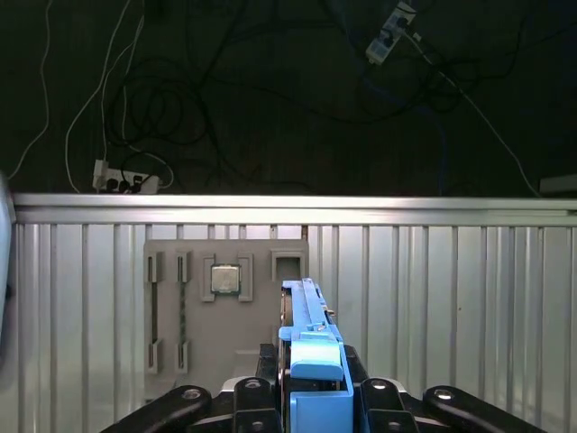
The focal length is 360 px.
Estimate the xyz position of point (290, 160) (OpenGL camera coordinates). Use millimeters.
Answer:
(8, 219, -1280)

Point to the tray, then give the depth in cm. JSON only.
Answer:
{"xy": [235, 316], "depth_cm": 44.4}

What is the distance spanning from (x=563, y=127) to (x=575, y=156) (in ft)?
0.389

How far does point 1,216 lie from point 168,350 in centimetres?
24.9

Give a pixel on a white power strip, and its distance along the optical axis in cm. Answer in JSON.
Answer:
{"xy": [130, 179], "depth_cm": 125.5}

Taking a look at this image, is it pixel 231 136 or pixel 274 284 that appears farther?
pixel 231 136

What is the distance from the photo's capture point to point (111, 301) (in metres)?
0.447

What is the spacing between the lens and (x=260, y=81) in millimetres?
1268

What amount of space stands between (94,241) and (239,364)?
239 mm

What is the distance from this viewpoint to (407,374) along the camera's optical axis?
18.27 inches

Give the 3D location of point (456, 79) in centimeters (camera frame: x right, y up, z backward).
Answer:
(61.7, 51.9, -129.7)

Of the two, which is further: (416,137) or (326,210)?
(416,137)

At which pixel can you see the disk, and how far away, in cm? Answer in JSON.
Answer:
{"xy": [311, 353], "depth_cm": 12.2}

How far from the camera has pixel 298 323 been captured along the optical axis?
6.00 inches

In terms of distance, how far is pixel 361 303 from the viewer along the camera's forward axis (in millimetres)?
461

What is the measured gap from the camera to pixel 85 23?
49.36 inches

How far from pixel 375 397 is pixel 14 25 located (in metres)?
1.691

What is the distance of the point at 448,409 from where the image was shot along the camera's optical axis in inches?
3.88

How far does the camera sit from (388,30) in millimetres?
1276

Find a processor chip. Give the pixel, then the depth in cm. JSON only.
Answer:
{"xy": [226, 280], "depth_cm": 43.3}
